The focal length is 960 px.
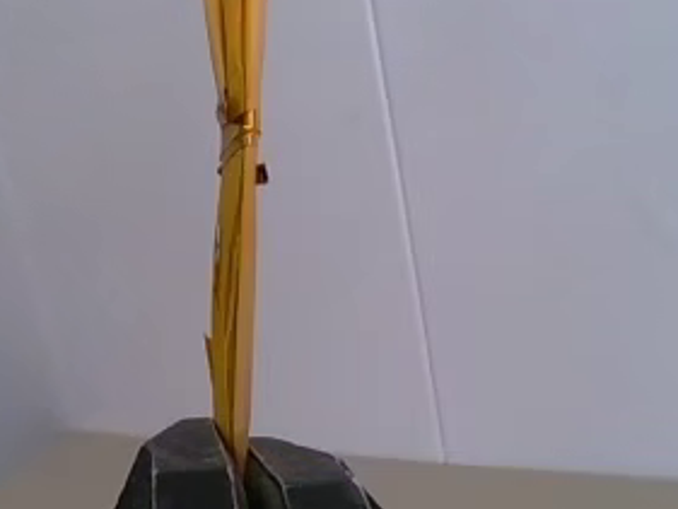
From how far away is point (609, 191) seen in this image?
0.60 m

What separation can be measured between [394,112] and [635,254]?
0.17 m

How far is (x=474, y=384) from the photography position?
0.67 m

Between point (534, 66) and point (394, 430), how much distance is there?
269 mm

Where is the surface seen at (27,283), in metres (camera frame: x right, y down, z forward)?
(-0.285, 0.024, 0.851)

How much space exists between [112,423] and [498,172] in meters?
0.42

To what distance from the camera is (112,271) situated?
2.630 ft

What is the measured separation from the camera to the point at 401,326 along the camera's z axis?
2.255 feet

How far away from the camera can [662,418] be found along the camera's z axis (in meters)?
0.62

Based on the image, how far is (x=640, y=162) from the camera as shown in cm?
59.4

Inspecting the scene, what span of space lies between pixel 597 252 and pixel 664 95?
0.315ft

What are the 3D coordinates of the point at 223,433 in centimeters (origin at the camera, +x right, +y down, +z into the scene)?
(-1.1, 1.7, 8.8)

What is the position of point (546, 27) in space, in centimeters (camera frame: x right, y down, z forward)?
(11.5, -12.8, 59.8)

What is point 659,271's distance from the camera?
0.60 metres

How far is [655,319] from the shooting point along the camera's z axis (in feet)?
2.00

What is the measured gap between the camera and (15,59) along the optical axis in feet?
2.61
